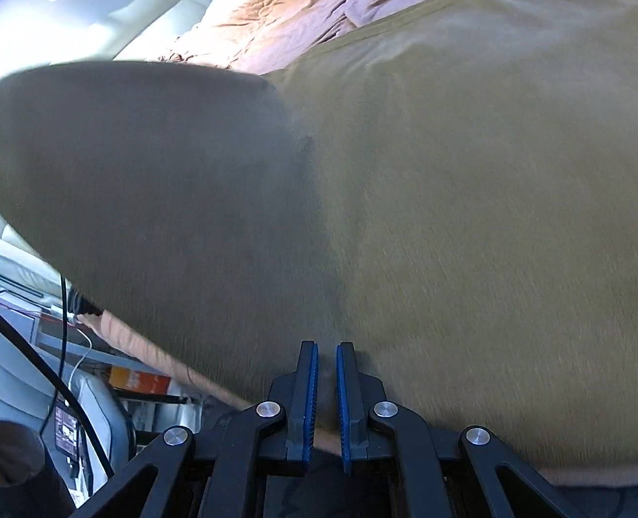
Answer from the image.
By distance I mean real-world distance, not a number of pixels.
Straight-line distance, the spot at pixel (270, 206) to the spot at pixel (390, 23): 206 mm.
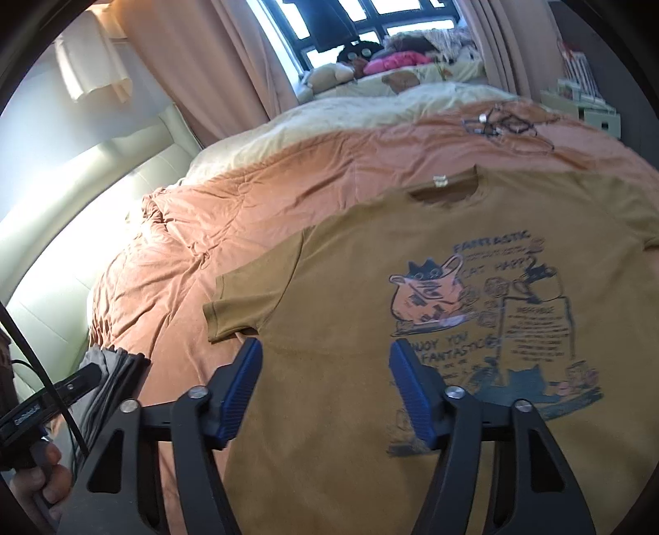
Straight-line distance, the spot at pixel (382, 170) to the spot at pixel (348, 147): 224 mm.
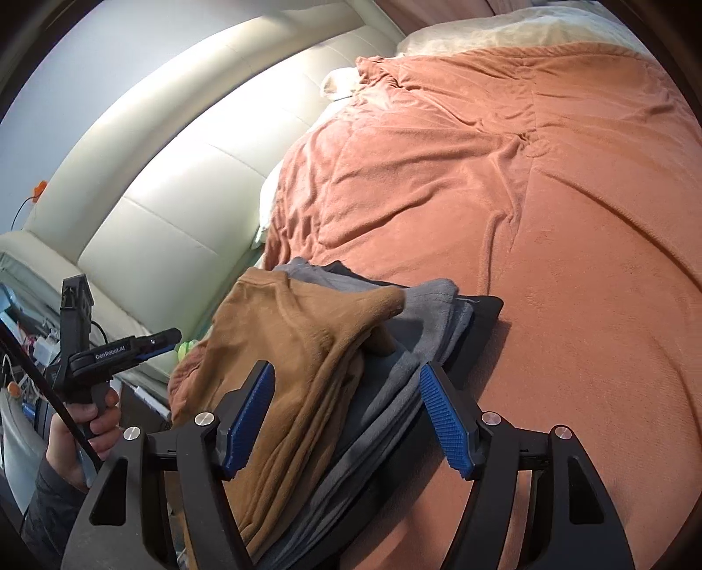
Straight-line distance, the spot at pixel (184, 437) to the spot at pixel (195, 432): 4 mm.
